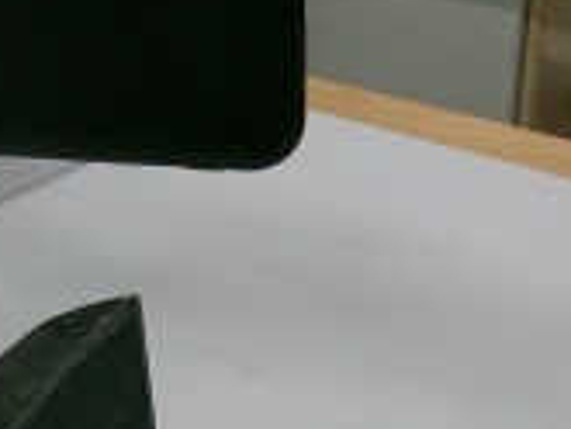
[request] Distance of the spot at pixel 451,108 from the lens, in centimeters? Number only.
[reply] 161.7
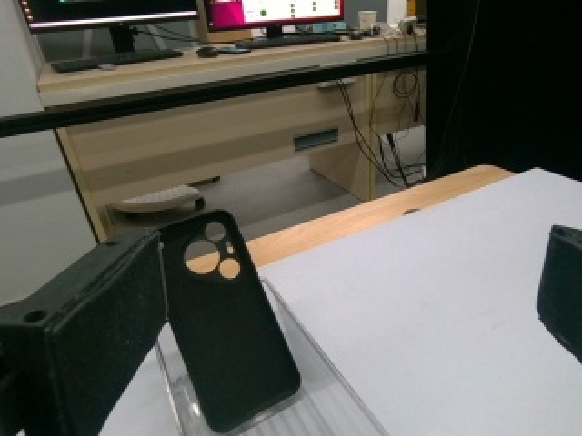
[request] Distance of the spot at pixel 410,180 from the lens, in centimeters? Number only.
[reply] 198.4
